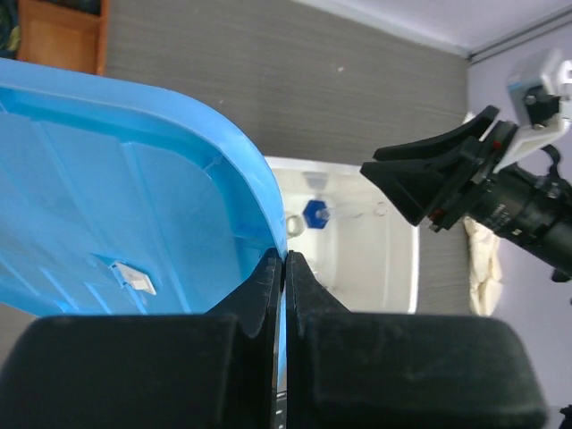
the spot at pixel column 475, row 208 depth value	29 centimeters
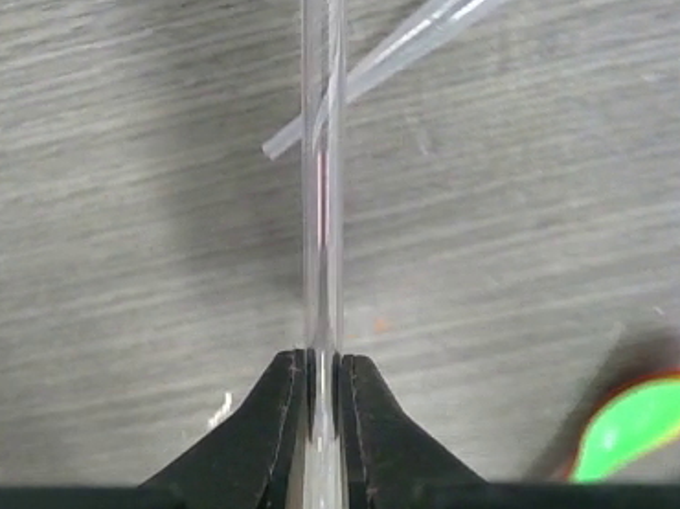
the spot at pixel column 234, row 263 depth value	16 centimeters
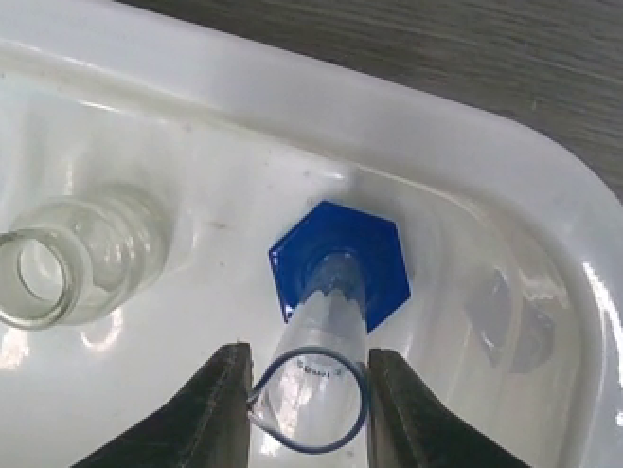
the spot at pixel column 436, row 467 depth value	8 centimeters
